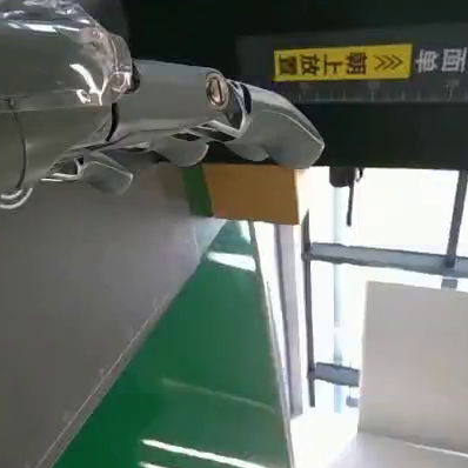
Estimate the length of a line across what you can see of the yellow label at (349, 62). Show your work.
Real size ≈ 8.9 cm
Edges: (275, 64), (410, 61)
Size in the image = √((410 − 275)² + (64 − 61)²) = 135 px
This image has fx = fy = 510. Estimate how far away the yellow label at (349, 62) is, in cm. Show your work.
Depth = focal length × real size ÷ size in the image = 510 × 8.9 ÷ 135 = 33.6 cm
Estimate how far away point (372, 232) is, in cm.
280.1
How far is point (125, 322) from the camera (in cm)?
45.5
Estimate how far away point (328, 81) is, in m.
0.346
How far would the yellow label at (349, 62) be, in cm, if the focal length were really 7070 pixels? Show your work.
Depth = focal length × real size ÷ size in the image = 7070 × 8.9 ÷ 135 = 466.1 cm
